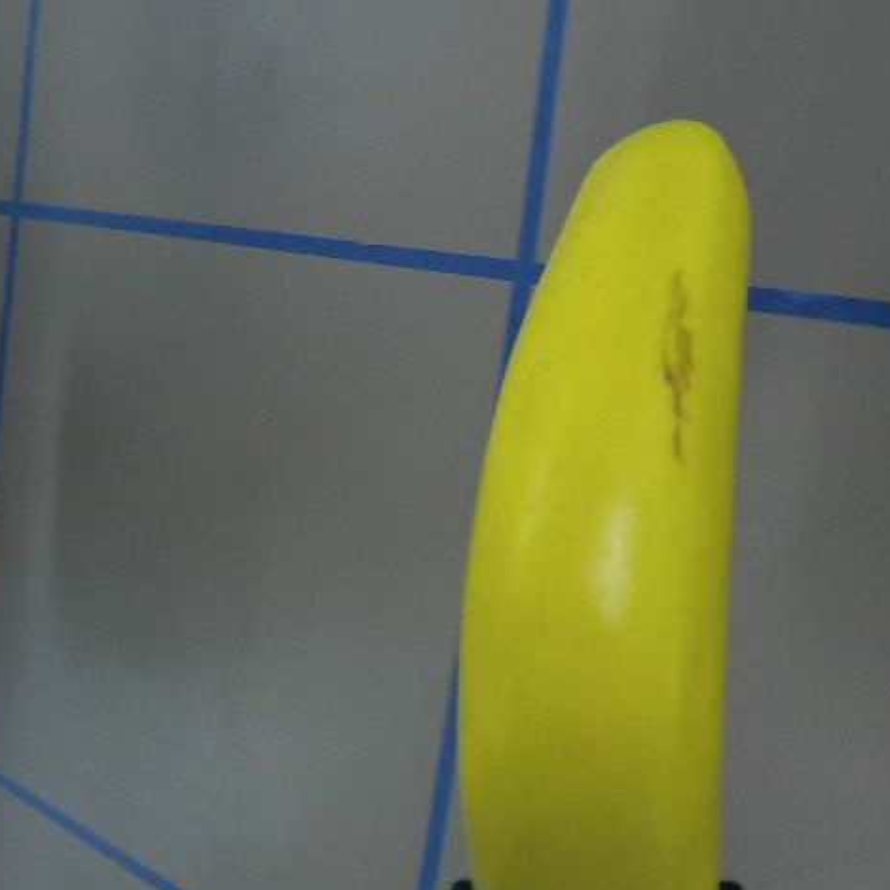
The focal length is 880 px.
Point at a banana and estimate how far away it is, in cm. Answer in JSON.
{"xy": [593, 634], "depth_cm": 11.6}
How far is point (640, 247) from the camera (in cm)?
14.2
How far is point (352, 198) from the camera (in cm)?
46.2
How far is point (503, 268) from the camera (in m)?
0.417
